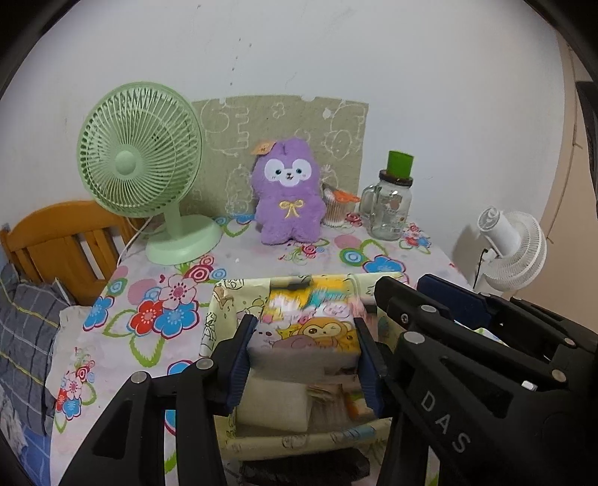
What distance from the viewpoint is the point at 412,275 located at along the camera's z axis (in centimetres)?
38.9

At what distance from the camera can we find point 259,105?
1.332 ft

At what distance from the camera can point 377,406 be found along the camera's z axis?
6.0 centimetres

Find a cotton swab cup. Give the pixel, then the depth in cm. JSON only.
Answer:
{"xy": [336, 209], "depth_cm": 49.3}

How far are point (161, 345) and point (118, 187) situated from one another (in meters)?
0.233

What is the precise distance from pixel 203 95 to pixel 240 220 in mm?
311

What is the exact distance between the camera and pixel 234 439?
0.106m

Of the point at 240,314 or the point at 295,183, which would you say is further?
the point at 295,183

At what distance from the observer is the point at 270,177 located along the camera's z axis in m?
0.420

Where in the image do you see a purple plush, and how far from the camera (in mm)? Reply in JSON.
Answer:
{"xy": [288, 194], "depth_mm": 416}

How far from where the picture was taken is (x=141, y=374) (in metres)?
0.062

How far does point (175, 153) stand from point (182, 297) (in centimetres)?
21.6

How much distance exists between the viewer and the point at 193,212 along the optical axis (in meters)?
0.530

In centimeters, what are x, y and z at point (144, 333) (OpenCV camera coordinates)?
(-22.4, 10.4, 26.2)

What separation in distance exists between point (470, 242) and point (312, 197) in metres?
0.717

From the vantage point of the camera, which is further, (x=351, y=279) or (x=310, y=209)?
(x=310, y=209)

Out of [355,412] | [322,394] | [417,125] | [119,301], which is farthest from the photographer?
[417,125]

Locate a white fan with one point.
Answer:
[512,247]

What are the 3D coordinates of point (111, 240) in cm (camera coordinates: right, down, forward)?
(-56.1, -5.9, 50.5)

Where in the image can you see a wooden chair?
[56,239]

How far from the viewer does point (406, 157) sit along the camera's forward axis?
383 millimetres

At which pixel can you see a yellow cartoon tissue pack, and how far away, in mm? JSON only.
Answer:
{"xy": [314, 333], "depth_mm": 100}

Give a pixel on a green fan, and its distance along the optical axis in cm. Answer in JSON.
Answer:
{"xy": [138, 150], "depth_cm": 22.2}
